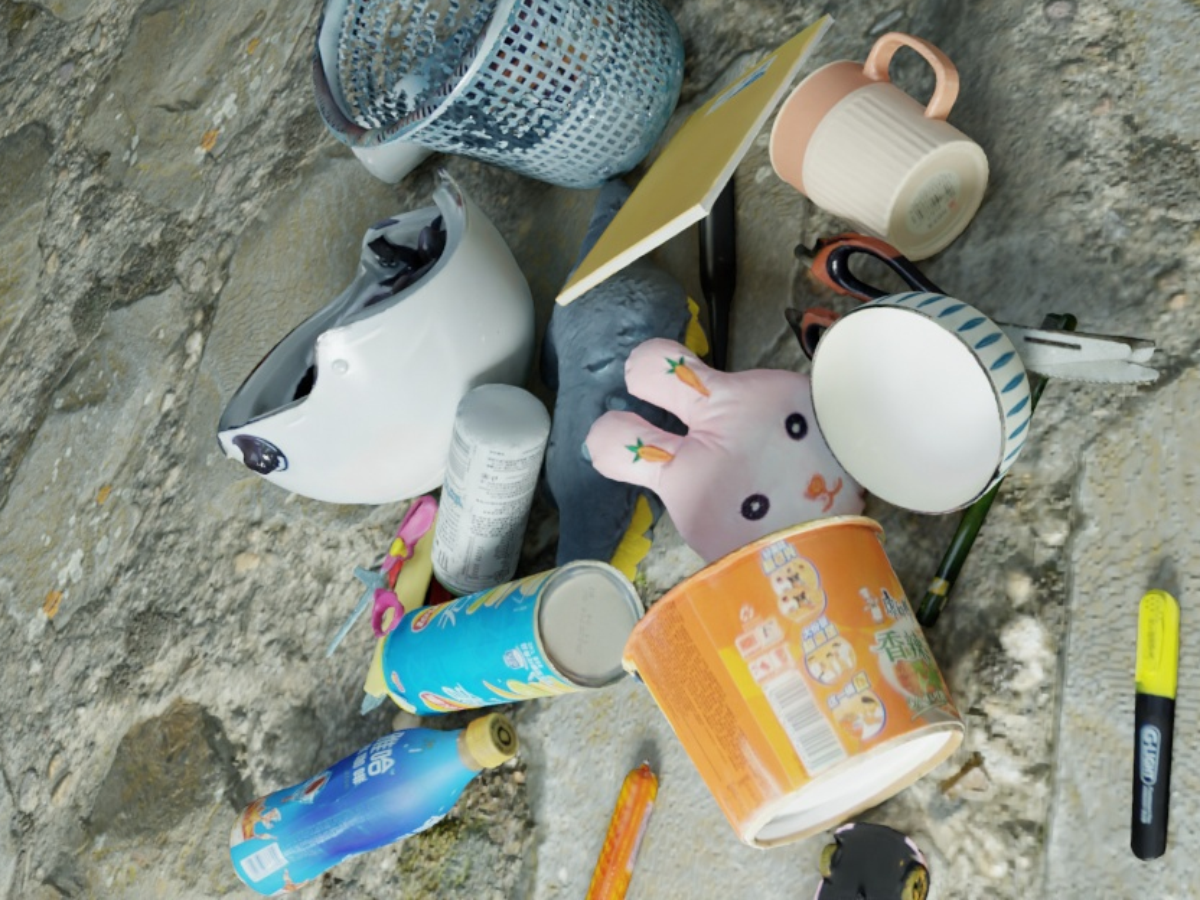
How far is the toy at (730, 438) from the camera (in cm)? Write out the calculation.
Opposite edges: (588, 458), (835, 458)
Real size across the line of sight ≈ 14.0 cm
Size in the image = 835 - 588 = 247 px
Focal length ≈ 1320 px
Depth = focal length · real size / size in the image = 1320 · 14.0 / 247 = 74.8 cm
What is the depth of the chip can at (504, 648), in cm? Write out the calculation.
Opposite edges: (372, 663), (642, 614)
Real size across the line of sight ≈ 16.2 cm
Size in the image = √((642 - 372)² + (663 - 614)²) = 274 px
Depth = focal length · real size / size in the image = 1320 · 16.2 / 274 = 78.0 cm
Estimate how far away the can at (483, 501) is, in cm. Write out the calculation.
Opposite edges: (510, 384), (468, 594)
Real size across the line of sight ≈ 13.6 cm
Size in the image = √((510 - 468)² + (594 - 384)²) = 214 px
Depth = focal length · real size / size in the image = 1320 · 13.6 / 214 = 83.9 cm
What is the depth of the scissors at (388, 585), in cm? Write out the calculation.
Opposite edges: (434, 525), (326, 652)
Real size across the line of sight ≈ 11.2 cm
Size in the image = √((434 - 326)² + (652 - 525)²) = 167 px
Depth = focal length · real size / size in the image = 1320 · 11.2 / 167 = 88.5 cm
